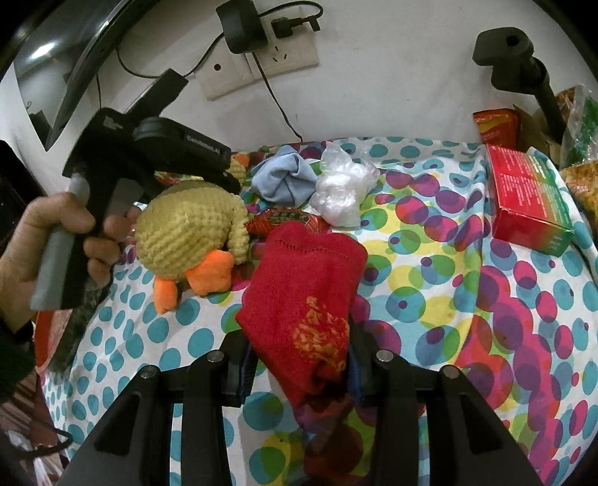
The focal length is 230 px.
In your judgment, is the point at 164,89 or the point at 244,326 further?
the point at 164,89

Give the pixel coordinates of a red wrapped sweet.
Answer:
[285, 217]

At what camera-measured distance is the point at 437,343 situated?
0.307 ft

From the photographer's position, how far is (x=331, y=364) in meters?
0.077

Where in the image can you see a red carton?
(527, 197)

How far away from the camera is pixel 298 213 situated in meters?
0.178

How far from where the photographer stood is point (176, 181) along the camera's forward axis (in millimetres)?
391

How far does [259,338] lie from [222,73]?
32.3 centimetres

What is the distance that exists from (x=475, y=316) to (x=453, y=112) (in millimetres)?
248

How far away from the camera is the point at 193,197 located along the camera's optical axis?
0.158m

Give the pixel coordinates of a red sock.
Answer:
(310,295)

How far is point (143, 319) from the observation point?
0.182 metres

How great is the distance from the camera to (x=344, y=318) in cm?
8.8

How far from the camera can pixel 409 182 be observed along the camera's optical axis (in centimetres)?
19.0

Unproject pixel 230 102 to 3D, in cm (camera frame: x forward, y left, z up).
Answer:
(26.7, 9.7, 21.7)

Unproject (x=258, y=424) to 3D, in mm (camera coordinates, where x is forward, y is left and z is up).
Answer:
(101, 22, -95)

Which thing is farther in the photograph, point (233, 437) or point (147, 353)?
point (147, 353)

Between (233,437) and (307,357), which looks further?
(233,437)

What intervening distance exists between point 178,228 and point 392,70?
27.5 cm

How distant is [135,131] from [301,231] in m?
0.128
